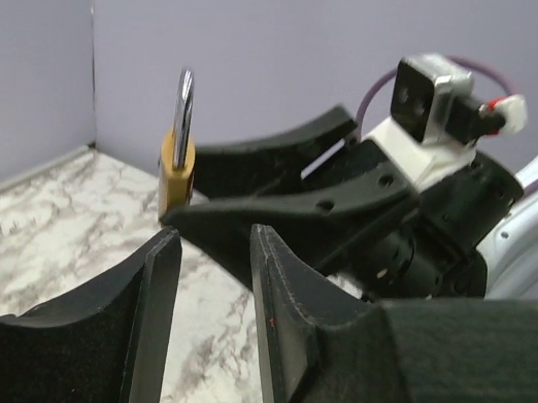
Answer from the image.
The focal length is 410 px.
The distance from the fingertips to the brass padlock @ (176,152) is 5.5 centimetres.
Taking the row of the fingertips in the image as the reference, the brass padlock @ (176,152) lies above it.
